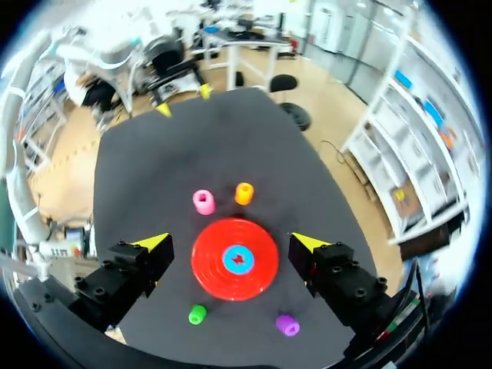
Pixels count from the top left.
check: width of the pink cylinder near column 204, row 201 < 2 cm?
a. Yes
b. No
b. No
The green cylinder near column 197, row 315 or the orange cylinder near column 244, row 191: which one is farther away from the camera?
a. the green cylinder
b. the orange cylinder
b. the orange cylinder
